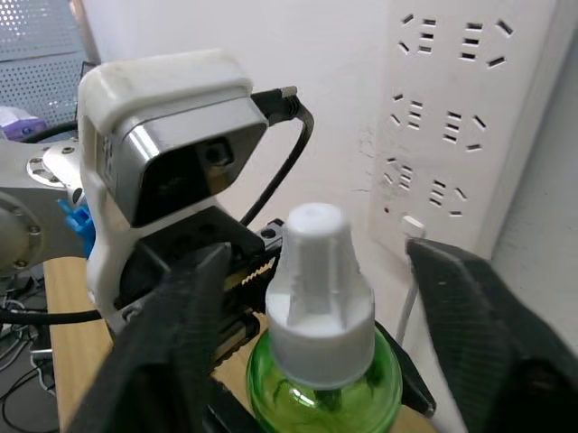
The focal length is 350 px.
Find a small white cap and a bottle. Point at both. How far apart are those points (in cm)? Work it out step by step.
Small white cap: at (320, 297), depth ≈ 8.4 cm
Bottle: at (323, 373), depth ≈ 9.1 cm
Gap in the image plane ≈ 2.2 cm
Depth gap = 9.1 - 8.4 = 0.7 cm
Straight-line distance = sqrt(gap in the image plane^2 + depth gap^2) = sqrt(2.2^2 + 0.7^2) = 2.3 cm
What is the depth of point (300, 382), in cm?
9.5
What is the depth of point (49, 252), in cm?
19.3
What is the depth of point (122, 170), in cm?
9.1
